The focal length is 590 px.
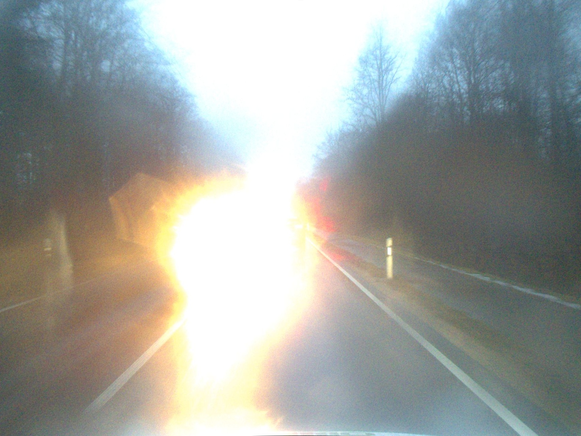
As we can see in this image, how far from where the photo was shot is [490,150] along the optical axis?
24980mm

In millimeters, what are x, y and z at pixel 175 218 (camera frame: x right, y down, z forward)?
(-12084, 78, 61599)

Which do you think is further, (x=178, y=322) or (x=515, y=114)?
(x=515, y=114)

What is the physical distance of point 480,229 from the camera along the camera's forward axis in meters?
26.3

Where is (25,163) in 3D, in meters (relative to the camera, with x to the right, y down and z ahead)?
(-13.00, -2.56, 28.97)

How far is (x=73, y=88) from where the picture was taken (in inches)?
1267

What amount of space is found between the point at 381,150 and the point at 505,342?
48288 mm

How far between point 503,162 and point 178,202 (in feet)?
138

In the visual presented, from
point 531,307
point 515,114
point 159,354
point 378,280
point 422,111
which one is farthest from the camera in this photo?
point 422,111

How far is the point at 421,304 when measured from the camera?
34.9 ft

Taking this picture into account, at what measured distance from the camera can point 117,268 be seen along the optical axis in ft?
63.6

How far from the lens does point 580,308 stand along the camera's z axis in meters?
10.9

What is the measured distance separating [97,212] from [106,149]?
11940mm

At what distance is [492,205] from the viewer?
26.6 metres

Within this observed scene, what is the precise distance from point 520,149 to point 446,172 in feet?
41.2

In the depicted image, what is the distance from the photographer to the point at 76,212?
32.3 metres

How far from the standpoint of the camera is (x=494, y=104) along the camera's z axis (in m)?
24.7

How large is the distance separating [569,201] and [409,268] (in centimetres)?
879

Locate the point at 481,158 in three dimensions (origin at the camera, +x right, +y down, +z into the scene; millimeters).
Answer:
(9837, -2936, 30027)

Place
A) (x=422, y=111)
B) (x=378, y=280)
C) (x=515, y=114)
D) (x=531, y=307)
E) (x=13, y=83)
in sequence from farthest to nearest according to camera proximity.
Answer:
(x=422, y=111) → (x=13, y=83) → (x=515, y=114) → (x=378, y=280) → (x=531, y=307)

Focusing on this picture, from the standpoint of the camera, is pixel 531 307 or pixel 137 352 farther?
pixel 531 307

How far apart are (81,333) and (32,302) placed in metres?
3.90

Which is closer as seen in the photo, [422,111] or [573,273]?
[573,273]
